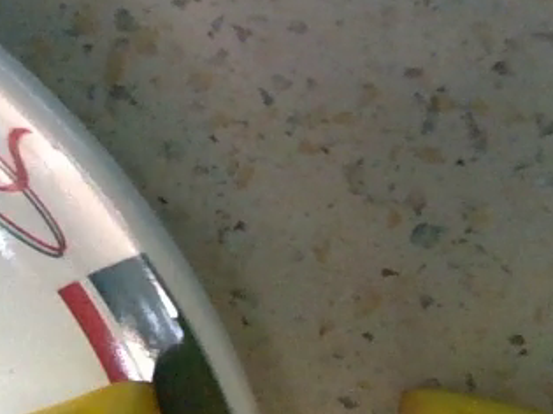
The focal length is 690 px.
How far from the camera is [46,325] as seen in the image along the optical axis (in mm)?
98

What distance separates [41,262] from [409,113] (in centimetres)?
5.3

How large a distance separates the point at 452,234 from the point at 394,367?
2.0 centimetres

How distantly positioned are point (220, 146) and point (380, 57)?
0.023 meters

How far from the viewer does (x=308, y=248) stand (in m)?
0.088

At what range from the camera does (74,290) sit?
0.092 meters

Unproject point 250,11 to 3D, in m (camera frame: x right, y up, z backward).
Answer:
(-0.003, 0.023, -0.079)

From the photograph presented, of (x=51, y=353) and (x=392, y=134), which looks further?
(x=51, y=353)

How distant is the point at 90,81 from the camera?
0.089 meters

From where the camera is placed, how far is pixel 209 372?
84 mm

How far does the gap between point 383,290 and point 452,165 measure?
0.73 inches

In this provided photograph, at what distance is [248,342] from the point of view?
9.6 cm

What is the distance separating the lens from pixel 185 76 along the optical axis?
8.5cm

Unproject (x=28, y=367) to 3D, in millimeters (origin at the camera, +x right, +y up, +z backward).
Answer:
(-36, -24, -102)

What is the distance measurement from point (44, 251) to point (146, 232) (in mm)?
19

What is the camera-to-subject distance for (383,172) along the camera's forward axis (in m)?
0.081

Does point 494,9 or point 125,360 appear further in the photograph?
point 125,360

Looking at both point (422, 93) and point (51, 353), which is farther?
point (51, 353)

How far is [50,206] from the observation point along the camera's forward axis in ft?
0.285

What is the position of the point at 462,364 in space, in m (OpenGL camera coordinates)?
(0.023, -0.020, -0.087)
